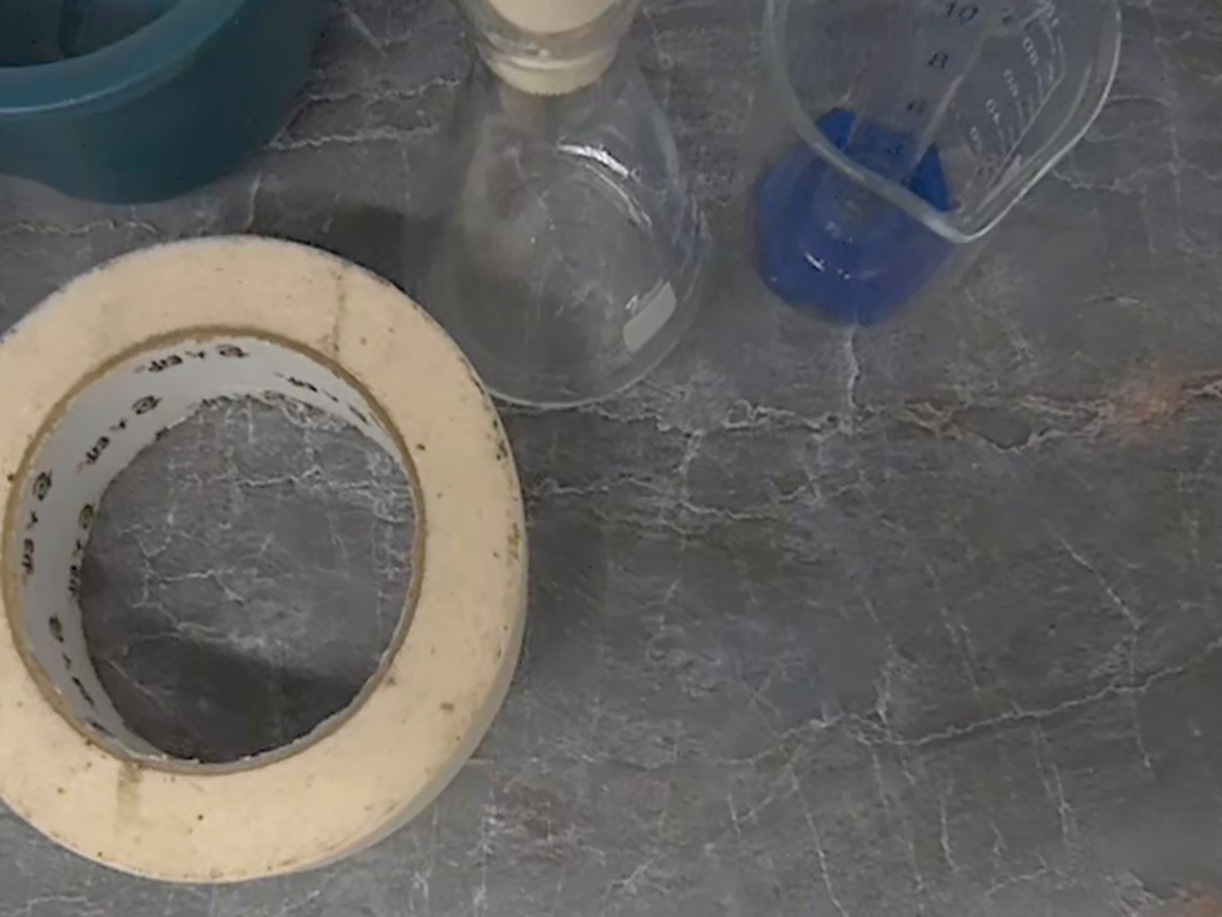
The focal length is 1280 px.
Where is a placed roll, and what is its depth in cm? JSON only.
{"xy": [194, 323], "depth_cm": 25.1}
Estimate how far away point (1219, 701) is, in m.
0.263
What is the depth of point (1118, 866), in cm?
25.9
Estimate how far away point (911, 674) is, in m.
0.267
